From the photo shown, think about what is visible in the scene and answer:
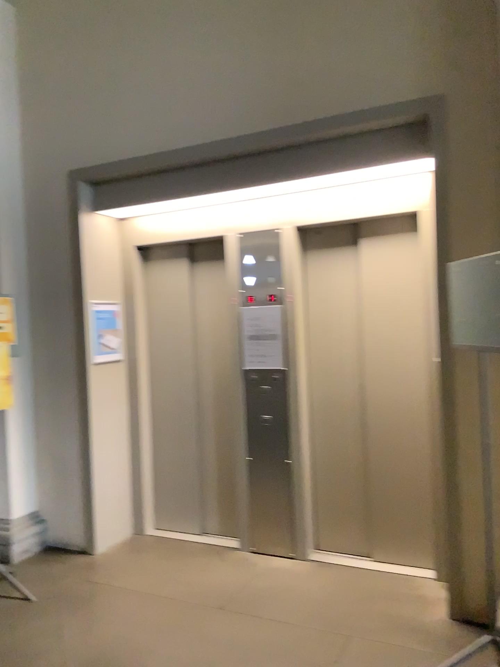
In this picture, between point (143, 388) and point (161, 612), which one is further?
point (143, 388)

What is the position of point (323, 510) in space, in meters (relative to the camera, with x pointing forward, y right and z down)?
(3.74, 0.50, 1.24)

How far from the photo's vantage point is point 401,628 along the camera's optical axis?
2.79 m

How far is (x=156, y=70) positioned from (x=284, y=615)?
3.35 metres

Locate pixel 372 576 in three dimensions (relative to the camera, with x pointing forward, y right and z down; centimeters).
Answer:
(339, 75, 152)

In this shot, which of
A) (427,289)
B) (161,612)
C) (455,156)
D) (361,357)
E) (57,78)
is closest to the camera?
(455,156)

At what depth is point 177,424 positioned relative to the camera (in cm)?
421

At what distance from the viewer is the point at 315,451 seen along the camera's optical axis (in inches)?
146

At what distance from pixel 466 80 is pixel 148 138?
1955mm

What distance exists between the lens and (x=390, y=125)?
298cm

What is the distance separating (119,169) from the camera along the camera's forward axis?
375 cm

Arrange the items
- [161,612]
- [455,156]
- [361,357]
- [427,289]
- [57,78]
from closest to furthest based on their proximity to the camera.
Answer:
[455,156] → [161,612] → [427,289] → [361,357] → [57,78]

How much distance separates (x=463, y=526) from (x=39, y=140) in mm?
3738

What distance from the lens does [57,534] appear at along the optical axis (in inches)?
159

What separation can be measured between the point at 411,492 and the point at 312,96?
245cm

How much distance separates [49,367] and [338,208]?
91.8 inches

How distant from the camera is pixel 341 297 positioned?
3.68 metres

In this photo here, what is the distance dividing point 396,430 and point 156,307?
6.51ft

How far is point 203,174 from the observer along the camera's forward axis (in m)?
3.56

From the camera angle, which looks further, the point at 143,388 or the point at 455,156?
the point at 143,388

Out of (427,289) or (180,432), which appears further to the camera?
(180,432)

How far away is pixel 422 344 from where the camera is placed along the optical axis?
3.42 m

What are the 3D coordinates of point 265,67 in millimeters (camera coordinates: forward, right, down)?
(3271, 99, -1523)
